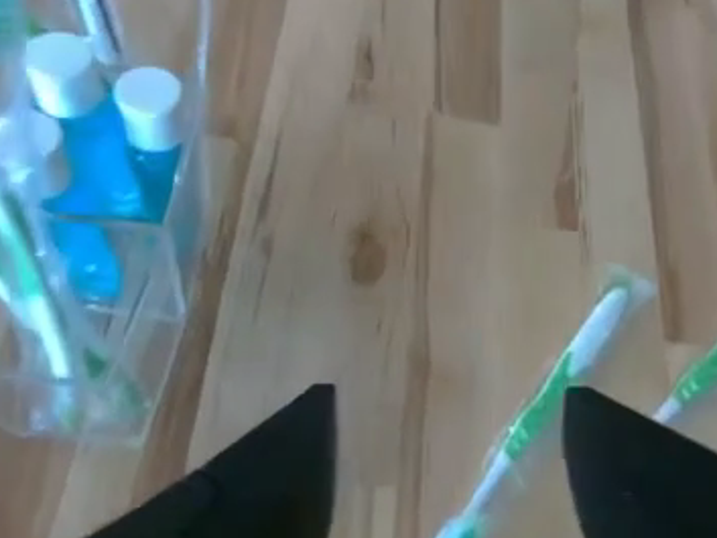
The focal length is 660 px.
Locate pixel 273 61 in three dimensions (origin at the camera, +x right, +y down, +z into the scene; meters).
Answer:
(-0.047, -0.115, 0.375)

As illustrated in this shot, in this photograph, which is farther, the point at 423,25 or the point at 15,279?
the point at 423,25

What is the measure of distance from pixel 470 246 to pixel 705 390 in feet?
0.44

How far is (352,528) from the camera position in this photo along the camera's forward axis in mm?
260

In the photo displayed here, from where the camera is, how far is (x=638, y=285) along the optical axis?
33.6cm

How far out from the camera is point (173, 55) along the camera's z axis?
36.8 centimetres

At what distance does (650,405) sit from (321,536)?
0.848 ft

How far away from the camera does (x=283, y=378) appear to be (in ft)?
0.94

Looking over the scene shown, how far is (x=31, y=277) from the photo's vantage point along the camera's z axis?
209 millimetres

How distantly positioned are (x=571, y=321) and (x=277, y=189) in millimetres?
161

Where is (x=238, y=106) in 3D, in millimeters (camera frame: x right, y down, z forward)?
(-63, -85, 357)

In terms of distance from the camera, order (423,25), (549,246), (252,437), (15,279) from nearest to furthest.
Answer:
(252,437), (15,279), (549,246), (423,25)

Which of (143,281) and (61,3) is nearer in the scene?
(143,281)

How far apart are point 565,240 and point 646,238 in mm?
48

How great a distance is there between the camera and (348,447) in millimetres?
276

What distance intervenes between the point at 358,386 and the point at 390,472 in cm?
4.0

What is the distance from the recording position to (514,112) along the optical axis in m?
0.38

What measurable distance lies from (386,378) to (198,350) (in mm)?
84

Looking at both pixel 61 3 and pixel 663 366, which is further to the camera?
pixel 61 3

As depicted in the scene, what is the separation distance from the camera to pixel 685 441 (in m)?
0.08

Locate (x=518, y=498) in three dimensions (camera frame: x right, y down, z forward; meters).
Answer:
(0.069, 0.098, 0.273)

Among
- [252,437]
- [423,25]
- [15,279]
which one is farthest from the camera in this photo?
[423,25]

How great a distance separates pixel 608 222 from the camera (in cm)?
35.4
